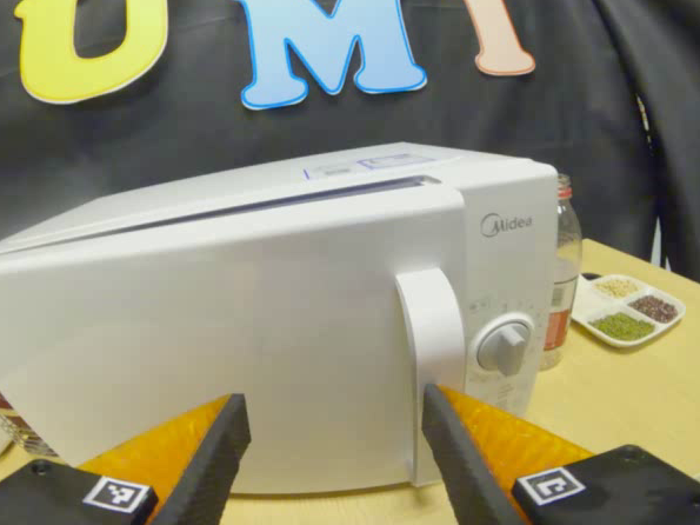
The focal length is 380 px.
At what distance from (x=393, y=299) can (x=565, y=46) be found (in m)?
0.954

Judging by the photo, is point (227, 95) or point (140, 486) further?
point (227, 95)

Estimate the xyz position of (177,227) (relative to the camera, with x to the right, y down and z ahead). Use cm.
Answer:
(-8.0, -1.7, 16.0)

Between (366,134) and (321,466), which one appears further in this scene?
(366,134)

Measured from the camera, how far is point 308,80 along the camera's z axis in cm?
58.3

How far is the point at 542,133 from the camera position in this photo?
28.93 inches

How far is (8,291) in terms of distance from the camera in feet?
0.497

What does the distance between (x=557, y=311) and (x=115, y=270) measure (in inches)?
15.40

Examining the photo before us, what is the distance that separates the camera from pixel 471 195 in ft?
0.615

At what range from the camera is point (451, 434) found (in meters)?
0.112

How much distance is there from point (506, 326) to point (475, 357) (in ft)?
0.101

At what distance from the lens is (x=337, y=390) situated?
0.640ft

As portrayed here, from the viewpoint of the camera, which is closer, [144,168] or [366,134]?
[144,168]

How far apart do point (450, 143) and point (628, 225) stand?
2.009 ft

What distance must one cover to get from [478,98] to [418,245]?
2.221ft

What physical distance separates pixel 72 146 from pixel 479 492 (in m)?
0.694

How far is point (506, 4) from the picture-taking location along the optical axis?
24.40 inches

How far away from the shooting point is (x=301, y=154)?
62.0cm

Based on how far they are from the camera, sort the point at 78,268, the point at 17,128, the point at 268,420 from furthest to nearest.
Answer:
the point at 17,128, the point at 268,420, the point at 78,268

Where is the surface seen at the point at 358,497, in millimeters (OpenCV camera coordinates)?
(10, 225, 258)

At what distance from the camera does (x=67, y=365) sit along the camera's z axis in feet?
0.571

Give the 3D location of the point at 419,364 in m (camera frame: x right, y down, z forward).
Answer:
(0.030, 0.049, 0.152)

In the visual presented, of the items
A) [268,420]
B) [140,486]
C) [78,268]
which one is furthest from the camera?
[268,420]
